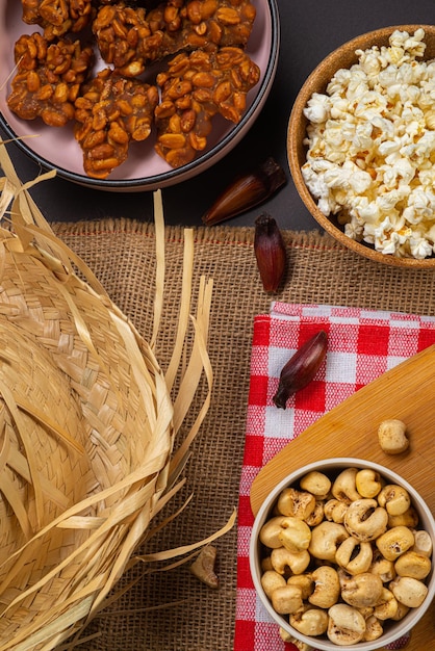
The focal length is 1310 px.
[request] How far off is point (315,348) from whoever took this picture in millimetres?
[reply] 740 mm
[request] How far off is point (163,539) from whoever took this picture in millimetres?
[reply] 767 mm
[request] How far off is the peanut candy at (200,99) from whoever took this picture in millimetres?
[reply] 738 mm
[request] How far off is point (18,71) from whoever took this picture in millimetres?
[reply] 759 mm
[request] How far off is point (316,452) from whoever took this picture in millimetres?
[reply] 713 mm
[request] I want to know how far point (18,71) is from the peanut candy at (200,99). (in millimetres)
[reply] 110 mm
